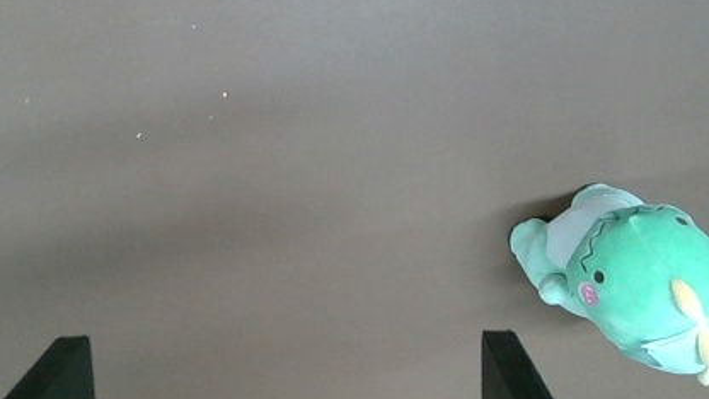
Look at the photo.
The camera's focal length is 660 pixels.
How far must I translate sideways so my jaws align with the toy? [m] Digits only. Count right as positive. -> 0.206
